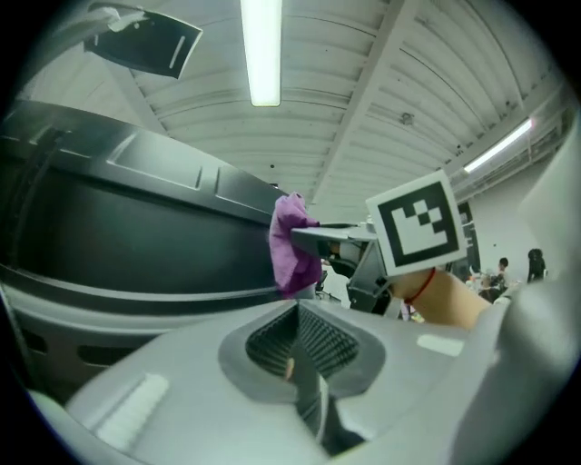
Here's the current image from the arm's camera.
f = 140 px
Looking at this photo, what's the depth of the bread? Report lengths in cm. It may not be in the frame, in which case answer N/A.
N/A

